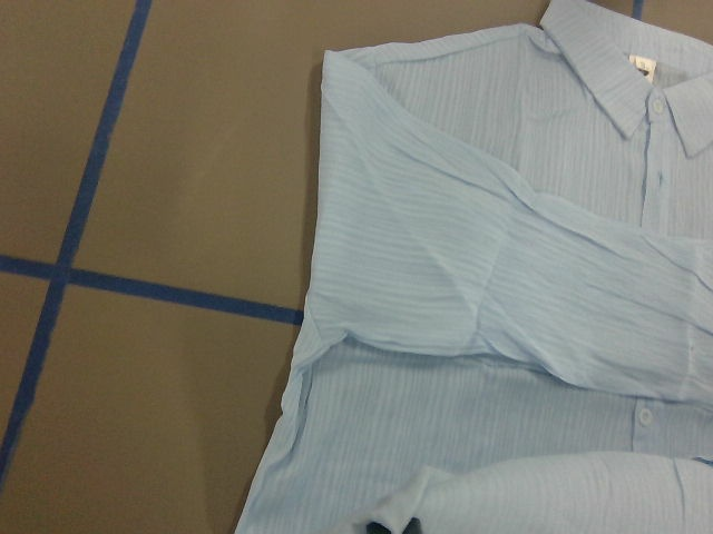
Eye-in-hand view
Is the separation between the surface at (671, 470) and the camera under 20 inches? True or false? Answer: true
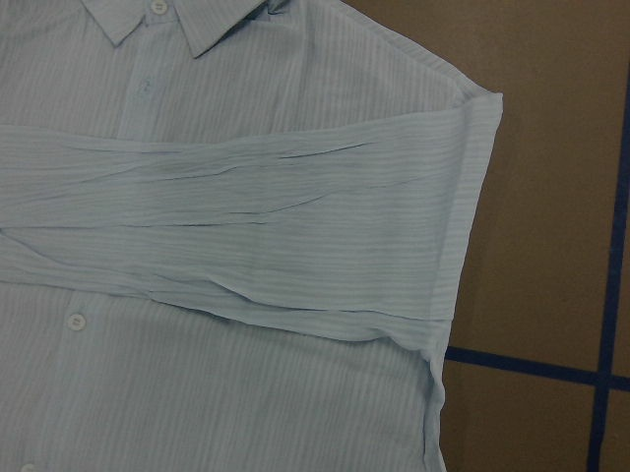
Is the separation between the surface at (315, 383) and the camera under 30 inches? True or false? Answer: true
